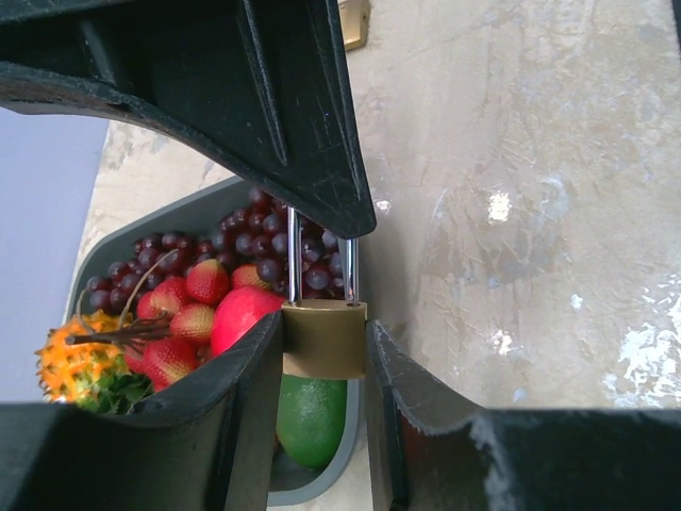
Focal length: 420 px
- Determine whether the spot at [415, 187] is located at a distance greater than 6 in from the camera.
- Yep.
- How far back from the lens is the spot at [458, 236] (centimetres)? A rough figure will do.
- Close to 31 cm.
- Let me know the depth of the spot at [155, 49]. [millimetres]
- Close to 111 mm.
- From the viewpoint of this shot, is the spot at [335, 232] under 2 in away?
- Nope.
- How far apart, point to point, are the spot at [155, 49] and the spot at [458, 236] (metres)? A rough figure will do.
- Just about 0.25 m.
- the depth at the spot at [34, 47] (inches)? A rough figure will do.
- 4 in.
